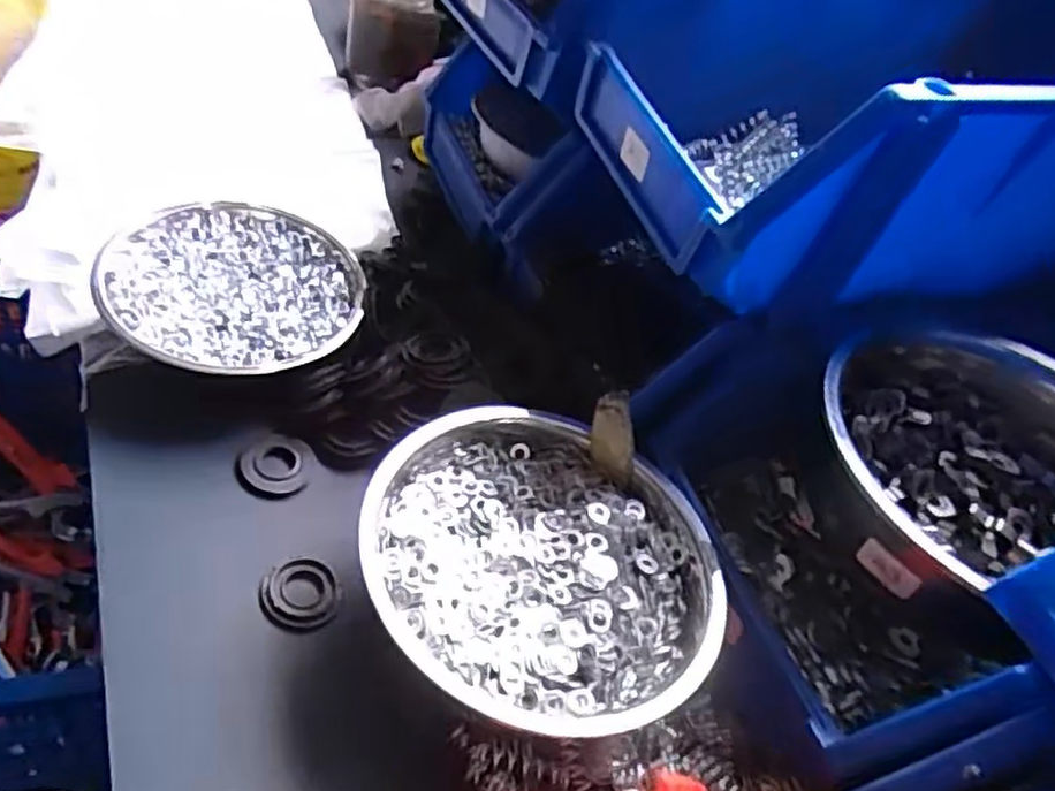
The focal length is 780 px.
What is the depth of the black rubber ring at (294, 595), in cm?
43.4
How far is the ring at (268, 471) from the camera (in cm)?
48.7
